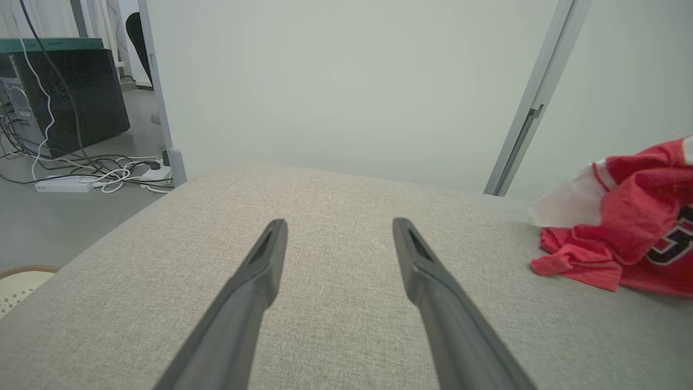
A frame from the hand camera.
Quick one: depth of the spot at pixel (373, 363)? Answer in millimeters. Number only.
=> 192
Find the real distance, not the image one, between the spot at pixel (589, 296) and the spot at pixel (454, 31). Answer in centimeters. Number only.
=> 58.8
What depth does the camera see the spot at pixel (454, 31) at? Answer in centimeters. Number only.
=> 58.6
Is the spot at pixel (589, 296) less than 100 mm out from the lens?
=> No.
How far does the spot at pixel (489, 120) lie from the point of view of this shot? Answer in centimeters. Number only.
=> 66.7
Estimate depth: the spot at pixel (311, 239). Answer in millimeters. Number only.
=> 300
